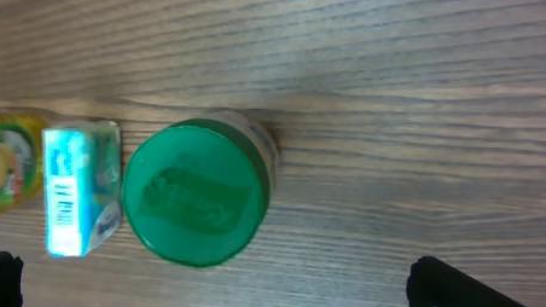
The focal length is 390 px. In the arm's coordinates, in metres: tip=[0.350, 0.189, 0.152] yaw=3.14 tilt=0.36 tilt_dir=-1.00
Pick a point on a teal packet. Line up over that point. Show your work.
Teal packet: at (81, 145)
Going straight down, the gripper lands at: (260, 192)
Offset right in the picture ≈ -0.107 m
Offset up in the picture ≈ 0.011 m
Picture right, in the arm's axes = (cos(yaw), sin(yaw)) = (cos(3.14), sin(3.14)) = (-1.000, 0.002)
Picture up, in the arm's axes = (-sin(yaw), cos(yaw)) = (-0.002, -1.000)
Move = offset right · picture right + offset up · picture up = -0.107 · (-1.000, 0.002) + 0.011 · (-0.002, -1.000) = (0.107, -0.011) m
Goal = tip + move = (0.350, 0.189) + (0.107, -0.011) = (0.457, 0.178) m
Length of the move = √(0.107² + (-0.011)²) = 0.108 m
Lined up before moving (within 0.02 m)? 0.108 ≥ 0.02, so no
